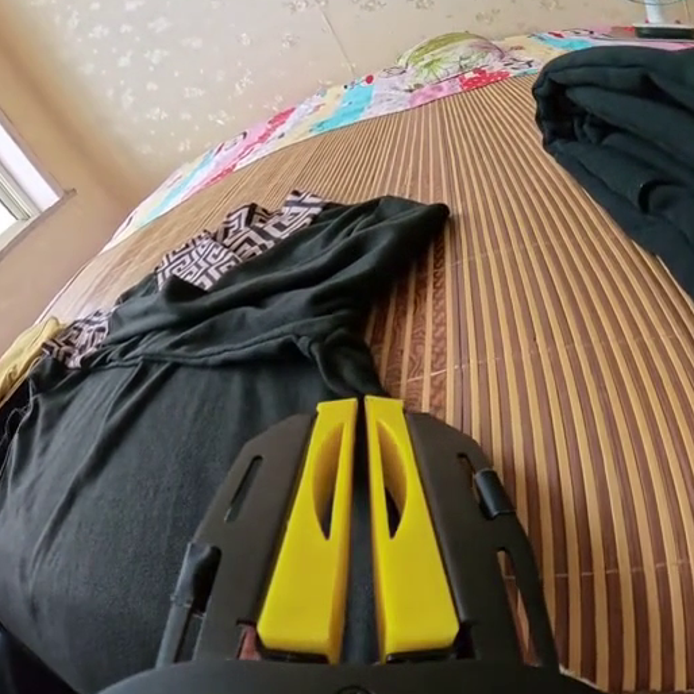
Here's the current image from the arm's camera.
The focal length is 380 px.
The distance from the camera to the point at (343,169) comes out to 571 mm.
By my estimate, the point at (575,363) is 164 mm from the camera.
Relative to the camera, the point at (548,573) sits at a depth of 106 mm.
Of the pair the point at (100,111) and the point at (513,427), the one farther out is the point at (100,111).
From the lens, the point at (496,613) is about 53 mm away.
